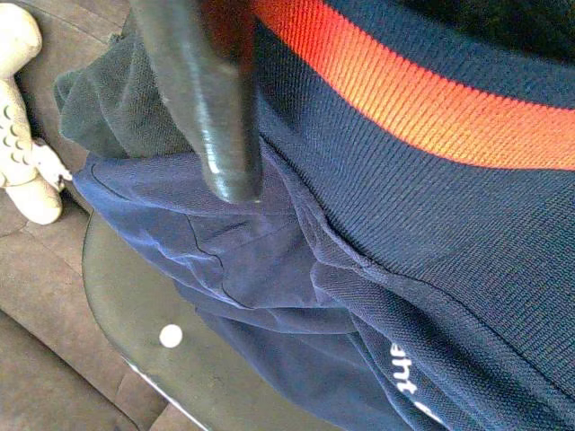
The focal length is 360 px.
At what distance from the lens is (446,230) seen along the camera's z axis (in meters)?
0.08

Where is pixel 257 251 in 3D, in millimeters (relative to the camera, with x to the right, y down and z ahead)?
(-14, 15, 158)

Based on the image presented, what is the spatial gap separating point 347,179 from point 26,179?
2.707 ft

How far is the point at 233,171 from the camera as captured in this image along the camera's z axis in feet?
0.24

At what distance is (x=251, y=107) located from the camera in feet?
0.21

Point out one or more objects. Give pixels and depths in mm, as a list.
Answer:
- navy cloth [270,268]: 159 mm

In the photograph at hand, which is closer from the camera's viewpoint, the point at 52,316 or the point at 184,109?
the point at 184,109

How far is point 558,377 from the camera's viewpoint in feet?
0.27

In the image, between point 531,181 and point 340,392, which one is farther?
point 340,392

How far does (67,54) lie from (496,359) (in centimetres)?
71.4

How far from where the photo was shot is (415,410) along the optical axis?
0.14 m

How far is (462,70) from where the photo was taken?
0.06 meters

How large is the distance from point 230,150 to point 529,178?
0.197ft

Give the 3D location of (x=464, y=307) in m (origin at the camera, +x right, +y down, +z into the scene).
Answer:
(0.044, 0.023, 0.089)

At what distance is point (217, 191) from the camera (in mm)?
80

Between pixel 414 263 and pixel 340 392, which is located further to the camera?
pixel 340 392

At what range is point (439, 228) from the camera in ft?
0.27

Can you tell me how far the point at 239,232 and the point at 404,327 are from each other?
0.08 metres
